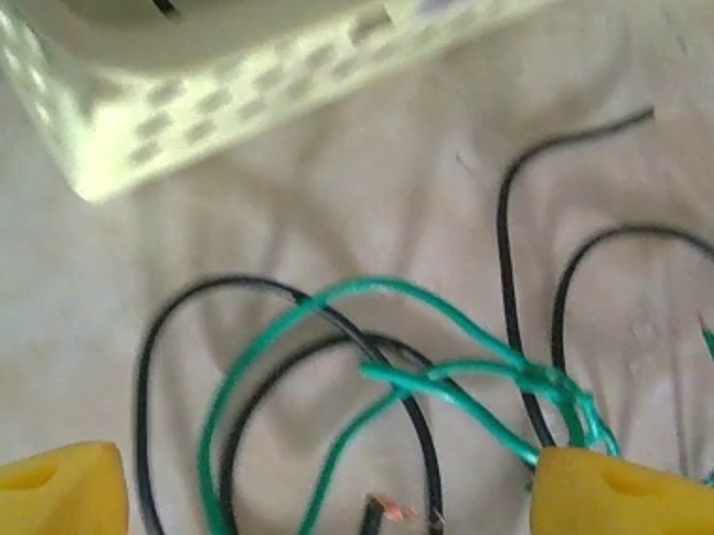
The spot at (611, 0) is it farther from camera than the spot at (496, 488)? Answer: yes
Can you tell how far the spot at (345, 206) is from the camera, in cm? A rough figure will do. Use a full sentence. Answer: The z-distance from the camera to the spot at (345, 206) is 20 centimetres.
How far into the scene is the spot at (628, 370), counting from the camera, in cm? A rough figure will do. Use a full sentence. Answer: The photo places the spot at (628, 370) at a depth of 22 centimetres.
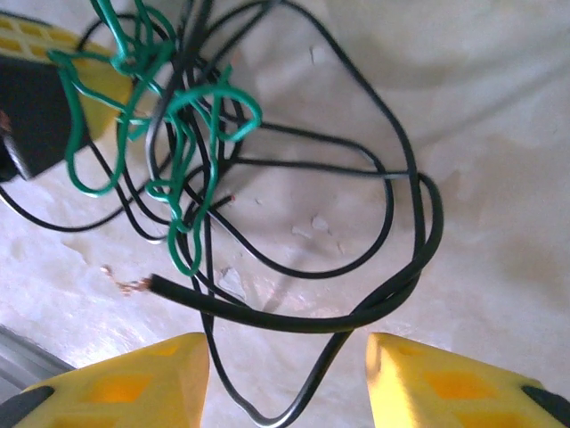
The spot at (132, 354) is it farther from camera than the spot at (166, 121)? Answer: no
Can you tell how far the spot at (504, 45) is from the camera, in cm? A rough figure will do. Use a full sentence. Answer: The z-distance from the camera to the spot at (504, 45) is 12 centimetres.
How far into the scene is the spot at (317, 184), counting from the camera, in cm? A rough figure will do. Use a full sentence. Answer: The photo places the spot at (317, 184) at a depth of 16 centimetres.
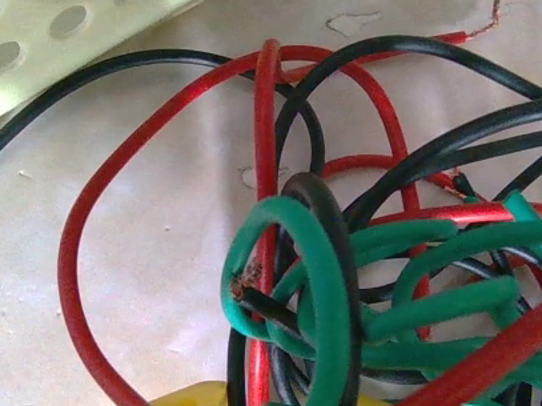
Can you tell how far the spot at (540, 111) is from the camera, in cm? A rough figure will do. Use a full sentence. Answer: The z-distance from the camera to the spot at (540, 111) is 9 centimetres.
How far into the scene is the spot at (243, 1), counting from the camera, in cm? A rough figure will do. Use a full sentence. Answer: The photo places the spot at (243, 1) at a depth of 14 centimetres.
